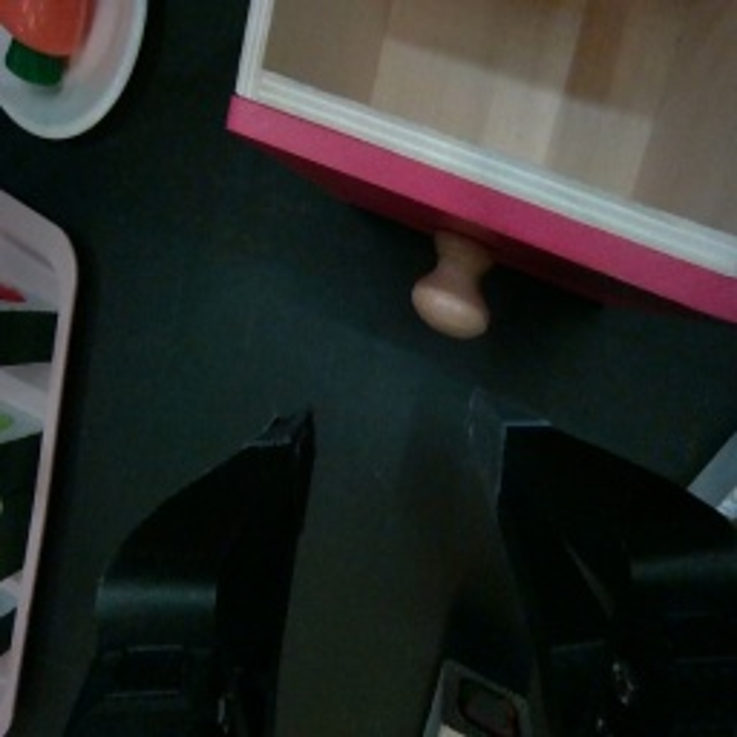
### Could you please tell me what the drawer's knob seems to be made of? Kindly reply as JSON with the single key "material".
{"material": "wood"}

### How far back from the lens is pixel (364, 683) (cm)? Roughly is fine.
Roughly 20cm from the viewpoint.

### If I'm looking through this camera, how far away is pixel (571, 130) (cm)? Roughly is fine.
It's about 17cm away.

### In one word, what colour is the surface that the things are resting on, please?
Black

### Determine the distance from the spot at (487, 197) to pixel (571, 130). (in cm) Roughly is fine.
Just about 10cm.

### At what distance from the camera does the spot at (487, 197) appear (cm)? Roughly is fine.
The camera is 10cm from the spot at (487, 197).

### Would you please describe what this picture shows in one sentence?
Two black gripper fingers reach over a dark surface towards an open wooden drawer with a pinkish-red front and a round knob, with a pale pink tray and a white dish partly visible on the left.

